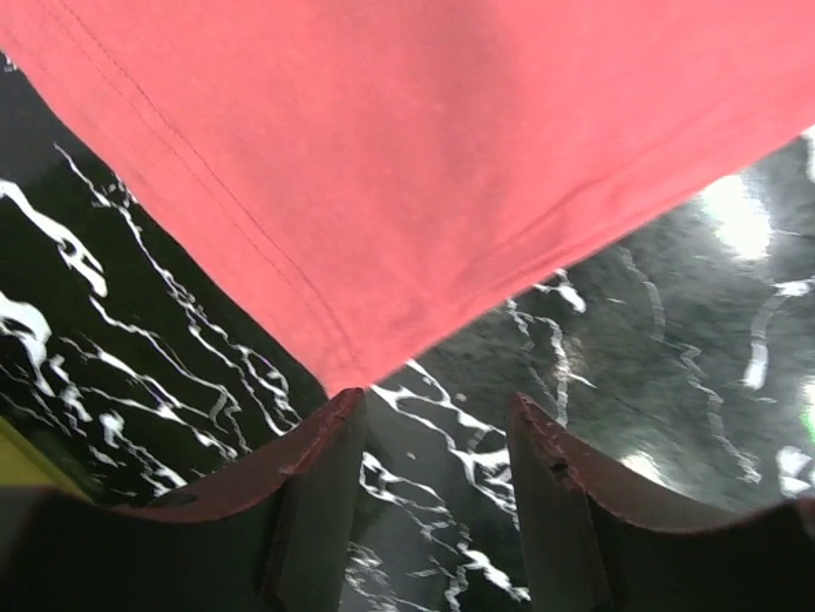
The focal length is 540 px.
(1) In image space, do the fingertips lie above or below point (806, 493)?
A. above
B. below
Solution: A
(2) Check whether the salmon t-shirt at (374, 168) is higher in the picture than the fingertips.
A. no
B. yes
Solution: B
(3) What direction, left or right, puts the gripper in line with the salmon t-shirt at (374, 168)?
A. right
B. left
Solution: B
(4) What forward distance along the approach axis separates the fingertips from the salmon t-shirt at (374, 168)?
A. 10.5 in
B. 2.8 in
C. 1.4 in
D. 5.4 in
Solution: B
